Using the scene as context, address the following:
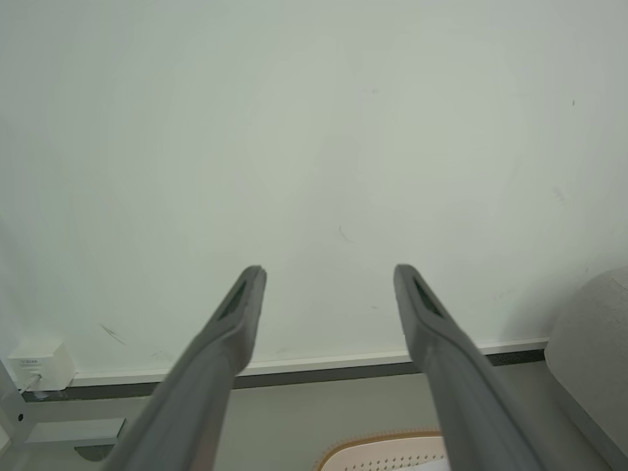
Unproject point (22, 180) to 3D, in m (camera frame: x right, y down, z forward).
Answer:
(-0.481, -0.092, 0.522)

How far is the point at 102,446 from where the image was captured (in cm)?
55.0

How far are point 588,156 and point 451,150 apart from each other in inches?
11.02

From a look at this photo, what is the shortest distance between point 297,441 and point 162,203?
51.9cm

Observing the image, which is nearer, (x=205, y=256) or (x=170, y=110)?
(x=170, y=110)

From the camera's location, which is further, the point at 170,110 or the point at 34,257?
the point at 34,257

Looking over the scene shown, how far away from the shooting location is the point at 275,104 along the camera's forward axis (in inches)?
20.12

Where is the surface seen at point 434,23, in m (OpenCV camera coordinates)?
(0.184, -0.322, 0.485)

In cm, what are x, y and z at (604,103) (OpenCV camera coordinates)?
(52.2, -24.0, 54.7)

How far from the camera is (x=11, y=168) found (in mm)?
513

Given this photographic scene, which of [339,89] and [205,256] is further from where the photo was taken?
[205,256]

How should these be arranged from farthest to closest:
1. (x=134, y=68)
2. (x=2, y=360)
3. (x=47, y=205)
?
(x=2, y=360), (x=47, y=205), (x=134, y=68)

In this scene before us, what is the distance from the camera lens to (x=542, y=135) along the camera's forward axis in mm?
561

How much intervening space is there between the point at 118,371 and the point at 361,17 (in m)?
0.819

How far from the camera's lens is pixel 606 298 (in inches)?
20.17

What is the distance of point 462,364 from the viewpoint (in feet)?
0.215

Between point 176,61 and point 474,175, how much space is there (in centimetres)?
52.9

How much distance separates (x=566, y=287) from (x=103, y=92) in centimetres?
98.3

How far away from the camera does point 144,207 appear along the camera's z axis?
55.5cm

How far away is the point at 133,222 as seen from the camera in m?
0.562

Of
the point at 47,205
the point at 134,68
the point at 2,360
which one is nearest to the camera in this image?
the point at 134,68

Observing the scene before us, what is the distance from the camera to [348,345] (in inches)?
27.92

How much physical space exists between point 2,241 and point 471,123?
0.849m
